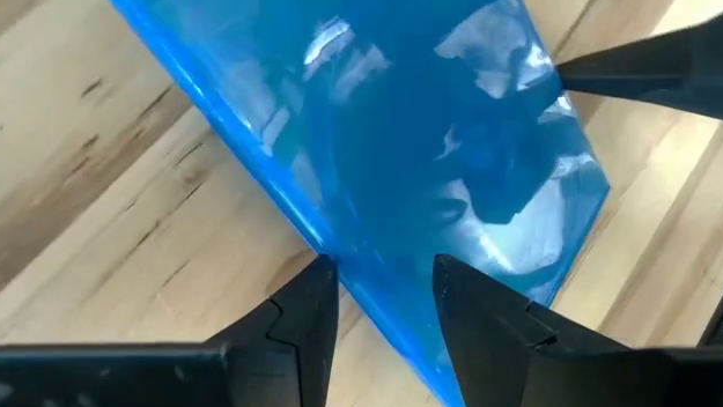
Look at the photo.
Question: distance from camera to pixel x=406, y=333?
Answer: 0.126 metres

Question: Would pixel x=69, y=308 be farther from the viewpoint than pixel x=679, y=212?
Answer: no

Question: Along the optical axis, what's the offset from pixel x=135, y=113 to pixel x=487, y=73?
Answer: 0.024 metres

